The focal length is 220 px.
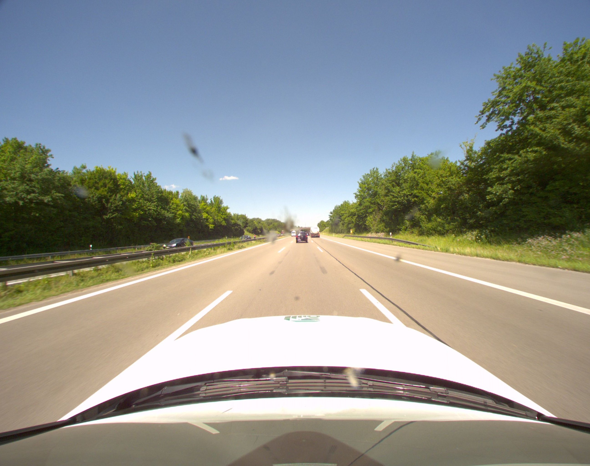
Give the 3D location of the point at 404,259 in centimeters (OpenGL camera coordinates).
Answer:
(548, -145, -1149)

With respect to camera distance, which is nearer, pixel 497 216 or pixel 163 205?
pixel 497 216

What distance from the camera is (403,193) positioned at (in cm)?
3077

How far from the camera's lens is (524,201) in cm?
1410

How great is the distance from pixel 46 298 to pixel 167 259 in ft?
21.0

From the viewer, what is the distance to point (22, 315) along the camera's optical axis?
4.49m

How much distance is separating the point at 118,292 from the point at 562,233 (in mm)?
19367

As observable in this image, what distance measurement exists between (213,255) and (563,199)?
72.8ft

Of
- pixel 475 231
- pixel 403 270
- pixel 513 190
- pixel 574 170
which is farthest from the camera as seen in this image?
pixel 475 231

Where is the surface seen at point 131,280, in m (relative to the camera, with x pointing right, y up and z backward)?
(-5.94, -1.70, -7.81)

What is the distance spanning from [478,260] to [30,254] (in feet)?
131

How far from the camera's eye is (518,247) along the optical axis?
1278 cm

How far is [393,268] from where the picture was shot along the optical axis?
908 cm

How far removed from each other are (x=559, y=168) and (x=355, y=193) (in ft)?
133

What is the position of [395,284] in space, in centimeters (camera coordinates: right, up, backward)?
(276, -148, -631)

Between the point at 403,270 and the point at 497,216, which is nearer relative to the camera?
the point at 403,270

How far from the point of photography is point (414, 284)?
617 cm

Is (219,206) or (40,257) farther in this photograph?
(219,206)

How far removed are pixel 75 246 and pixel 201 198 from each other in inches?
1735

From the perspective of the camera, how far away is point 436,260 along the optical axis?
35.8 feet

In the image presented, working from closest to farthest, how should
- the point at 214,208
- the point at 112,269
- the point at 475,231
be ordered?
the point at 112,269
the point at 475,231
the point at 214,208

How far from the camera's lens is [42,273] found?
6422mm

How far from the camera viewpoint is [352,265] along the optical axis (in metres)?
10.1
